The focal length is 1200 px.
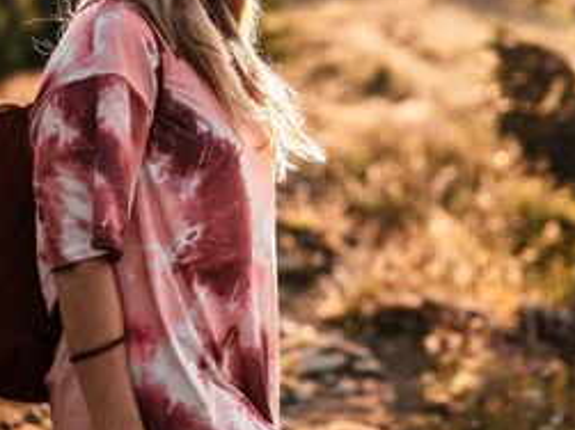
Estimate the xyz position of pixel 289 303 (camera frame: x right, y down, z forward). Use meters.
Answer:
(0.02, 0.69, 9.58)

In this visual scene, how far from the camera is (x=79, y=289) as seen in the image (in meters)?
2.29

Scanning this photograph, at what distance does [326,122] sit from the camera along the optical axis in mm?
15928

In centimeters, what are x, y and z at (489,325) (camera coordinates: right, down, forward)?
(140, 77, 830)

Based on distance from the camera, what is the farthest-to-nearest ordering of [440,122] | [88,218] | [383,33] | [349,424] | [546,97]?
[383,33] > [440,122] > [546,97] > [349,424] > [88,218]

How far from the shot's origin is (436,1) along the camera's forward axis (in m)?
56.4

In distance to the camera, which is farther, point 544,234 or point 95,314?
point 544,234

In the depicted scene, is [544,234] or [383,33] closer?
[544,234]

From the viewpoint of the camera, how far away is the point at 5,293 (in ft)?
8.21

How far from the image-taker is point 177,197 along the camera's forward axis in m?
2.43

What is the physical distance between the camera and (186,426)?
2340 mm

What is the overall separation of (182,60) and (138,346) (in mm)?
590

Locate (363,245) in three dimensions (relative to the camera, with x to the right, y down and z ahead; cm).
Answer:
(66, 27, 1052)

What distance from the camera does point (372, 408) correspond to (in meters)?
7.18

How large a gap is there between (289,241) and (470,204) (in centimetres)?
276

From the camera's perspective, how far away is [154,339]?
237 cm

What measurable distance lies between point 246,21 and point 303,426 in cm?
402

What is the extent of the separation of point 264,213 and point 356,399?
4.83m

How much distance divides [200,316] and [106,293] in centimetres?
22

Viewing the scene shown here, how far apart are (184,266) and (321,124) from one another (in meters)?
13.4

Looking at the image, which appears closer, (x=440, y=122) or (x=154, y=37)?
(x=154, y=37)

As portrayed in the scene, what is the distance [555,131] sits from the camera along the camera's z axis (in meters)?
8.78

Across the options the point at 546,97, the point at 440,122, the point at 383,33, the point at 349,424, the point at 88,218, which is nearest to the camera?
the point at 88,218
